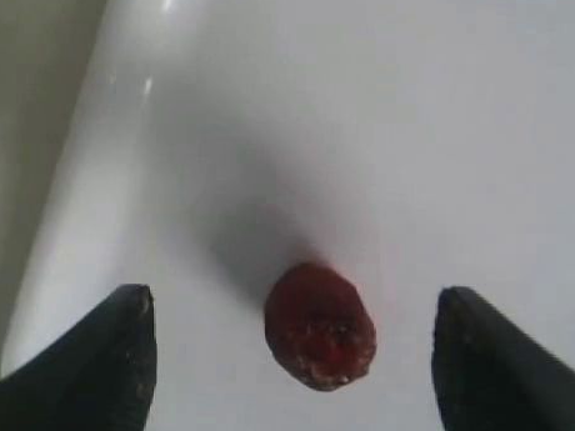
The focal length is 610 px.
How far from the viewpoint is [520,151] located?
0.138 m

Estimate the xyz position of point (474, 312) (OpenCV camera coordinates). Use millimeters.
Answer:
(31, 16, 105)

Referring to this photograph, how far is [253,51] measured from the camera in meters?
0.144

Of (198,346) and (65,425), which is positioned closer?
(65,425)

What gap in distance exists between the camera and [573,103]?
13.3 cm

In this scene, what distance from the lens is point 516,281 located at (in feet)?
0.486

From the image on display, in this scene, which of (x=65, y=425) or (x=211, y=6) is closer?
(x=65, y=425)

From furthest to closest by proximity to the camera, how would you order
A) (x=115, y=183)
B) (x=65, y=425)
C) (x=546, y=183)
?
(x=115, y=183) > (x=546, y=183) > (x=65, y=425)

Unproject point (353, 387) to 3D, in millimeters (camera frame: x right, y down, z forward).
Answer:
(17, 45, 167)

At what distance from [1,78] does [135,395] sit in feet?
0.330

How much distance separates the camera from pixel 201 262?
165 millimetres

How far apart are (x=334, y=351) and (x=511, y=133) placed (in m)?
0.063

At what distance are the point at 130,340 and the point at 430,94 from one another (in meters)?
0.083

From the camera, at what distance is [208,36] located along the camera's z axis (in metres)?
0.145

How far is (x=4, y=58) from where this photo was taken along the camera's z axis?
162mm

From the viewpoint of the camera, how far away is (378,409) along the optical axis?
16.7cm

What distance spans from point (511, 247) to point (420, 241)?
0.021 m

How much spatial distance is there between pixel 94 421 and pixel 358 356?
2.63 inches

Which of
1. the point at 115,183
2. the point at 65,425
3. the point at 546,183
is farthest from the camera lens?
the point at 115,183

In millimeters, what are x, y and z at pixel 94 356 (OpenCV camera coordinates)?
(-27, 20, 90)

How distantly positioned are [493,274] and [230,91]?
0.077m

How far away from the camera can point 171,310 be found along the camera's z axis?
0.172 meters

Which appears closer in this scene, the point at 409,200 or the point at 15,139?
the point at 409,200
